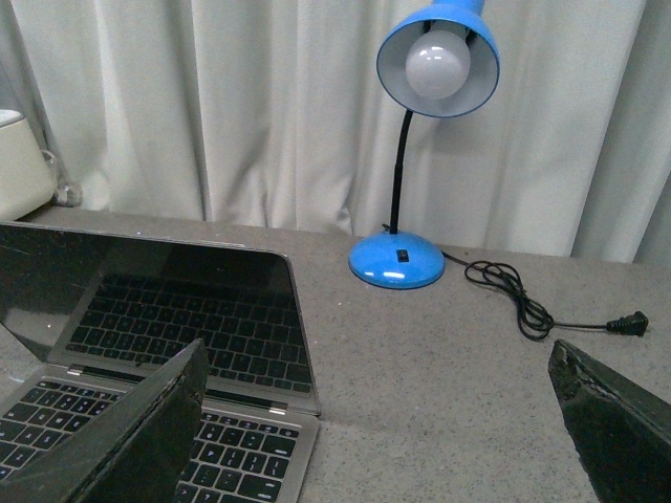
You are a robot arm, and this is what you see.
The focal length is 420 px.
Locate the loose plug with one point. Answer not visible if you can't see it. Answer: (629, 326)
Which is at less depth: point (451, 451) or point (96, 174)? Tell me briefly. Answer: Point (451, 451) is in front.
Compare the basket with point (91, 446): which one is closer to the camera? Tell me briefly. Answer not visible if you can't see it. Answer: not visible
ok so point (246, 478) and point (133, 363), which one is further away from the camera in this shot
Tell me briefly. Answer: Point (133, 363), by depth.
